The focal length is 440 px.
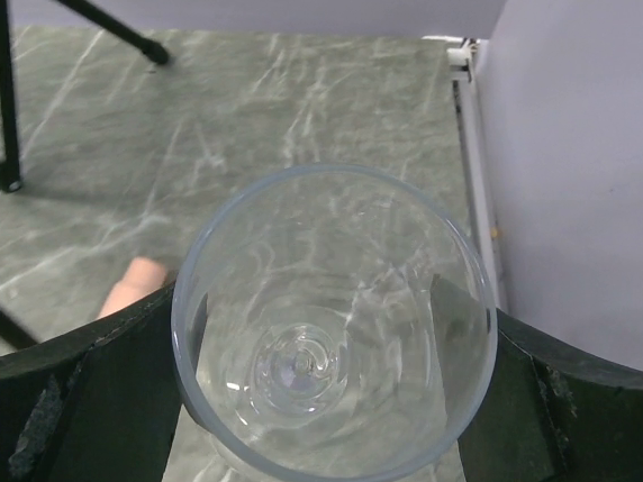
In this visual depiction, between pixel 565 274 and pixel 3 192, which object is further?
pixel 3 192

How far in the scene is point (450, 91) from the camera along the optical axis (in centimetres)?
39.7

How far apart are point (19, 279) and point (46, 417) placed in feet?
1.02

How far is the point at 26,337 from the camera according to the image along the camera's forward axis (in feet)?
0.86

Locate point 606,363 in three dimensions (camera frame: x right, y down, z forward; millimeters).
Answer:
(52, 22, 79)

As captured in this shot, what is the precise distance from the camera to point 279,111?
1.263ft

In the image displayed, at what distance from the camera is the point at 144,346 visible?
0.11m

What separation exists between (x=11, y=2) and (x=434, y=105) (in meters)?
0.39

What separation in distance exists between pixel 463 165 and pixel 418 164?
0.04 m

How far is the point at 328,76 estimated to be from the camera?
400 mm

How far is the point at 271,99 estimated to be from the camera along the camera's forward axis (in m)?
0.39

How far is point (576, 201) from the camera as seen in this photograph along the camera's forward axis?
27.1cm

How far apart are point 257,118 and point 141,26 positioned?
15.4 centimetres

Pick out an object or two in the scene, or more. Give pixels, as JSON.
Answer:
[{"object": "clear wine glass", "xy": [301, 365]}]

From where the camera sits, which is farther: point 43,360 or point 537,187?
point 537,187

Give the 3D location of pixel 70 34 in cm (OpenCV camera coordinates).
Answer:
(-23.5, -19.3, 41.2)

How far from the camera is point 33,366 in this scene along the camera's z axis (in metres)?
0.08

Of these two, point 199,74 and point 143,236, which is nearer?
point 143,236
